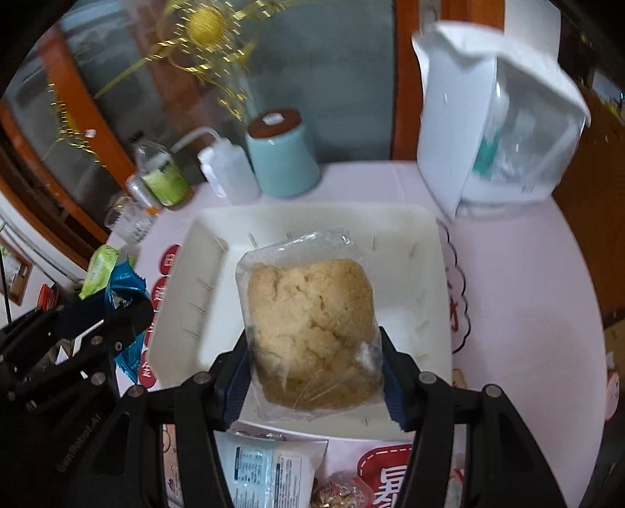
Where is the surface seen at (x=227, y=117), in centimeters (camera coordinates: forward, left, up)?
(37.6, 16.7, 29.6)

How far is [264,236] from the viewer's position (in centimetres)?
34.2

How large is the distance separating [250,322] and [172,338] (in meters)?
0.219

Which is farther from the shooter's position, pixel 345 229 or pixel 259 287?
pixel 345 229

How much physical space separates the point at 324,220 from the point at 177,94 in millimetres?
387

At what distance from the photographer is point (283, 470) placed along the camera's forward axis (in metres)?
0.187

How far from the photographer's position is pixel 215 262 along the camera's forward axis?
349 mm

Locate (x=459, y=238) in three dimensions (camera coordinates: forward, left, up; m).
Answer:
(0.326, -0.231, 0.048)

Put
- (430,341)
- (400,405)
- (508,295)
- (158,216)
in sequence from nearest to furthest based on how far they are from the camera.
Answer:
(400,405) → (430,341) → (508,295) → (158,216)

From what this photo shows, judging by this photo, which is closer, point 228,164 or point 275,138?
point 275,138

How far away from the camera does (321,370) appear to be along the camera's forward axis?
0.091 m

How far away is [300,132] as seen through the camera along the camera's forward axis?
31.7 cm

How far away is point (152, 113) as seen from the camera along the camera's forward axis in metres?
0.332

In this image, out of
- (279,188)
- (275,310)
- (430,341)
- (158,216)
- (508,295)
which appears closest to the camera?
(275,310)

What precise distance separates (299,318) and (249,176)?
35.2 cm

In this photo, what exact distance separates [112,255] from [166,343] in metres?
0.273

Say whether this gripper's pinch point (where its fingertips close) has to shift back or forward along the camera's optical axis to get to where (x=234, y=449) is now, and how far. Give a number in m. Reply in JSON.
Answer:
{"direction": "forward", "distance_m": 0.071}

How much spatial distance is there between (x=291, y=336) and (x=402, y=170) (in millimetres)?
424

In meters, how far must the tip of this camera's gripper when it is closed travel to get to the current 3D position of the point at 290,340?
0.034

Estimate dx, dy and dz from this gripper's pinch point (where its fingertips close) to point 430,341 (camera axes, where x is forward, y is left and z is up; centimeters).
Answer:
(9.9, -12.5, -4.2)

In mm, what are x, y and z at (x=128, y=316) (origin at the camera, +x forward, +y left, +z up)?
(100, 101, -26)

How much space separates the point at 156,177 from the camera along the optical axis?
36.3 cm

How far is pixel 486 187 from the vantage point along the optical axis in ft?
0.789

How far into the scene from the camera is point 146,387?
0.912 feet

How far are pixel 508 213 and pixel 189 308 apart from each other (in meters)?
0.532

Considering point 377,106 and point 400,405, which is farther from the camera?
point 377,106

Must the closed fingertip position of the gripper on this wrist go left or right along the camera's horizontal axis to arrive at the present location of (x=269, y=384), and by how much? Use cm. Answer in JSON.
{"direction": "left", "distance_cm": 2.0}
